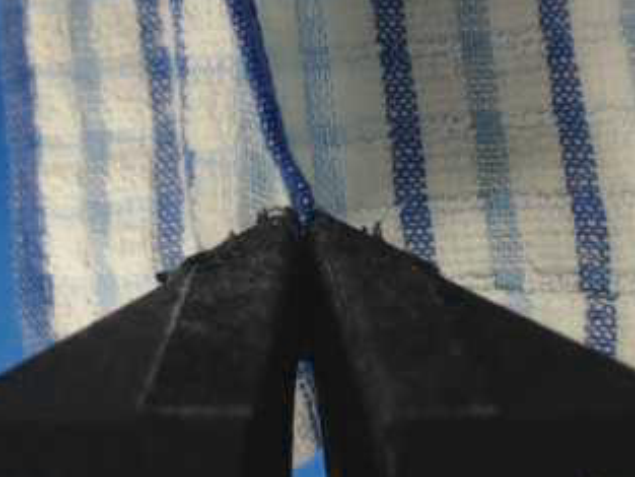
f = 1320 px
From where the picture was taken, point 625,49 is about 8.3 in away.
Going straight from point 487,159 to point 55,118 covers 3.0 in.
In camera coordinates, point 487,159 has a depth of 8.5 in.
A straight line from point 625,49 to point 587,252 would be 1.3 in long.
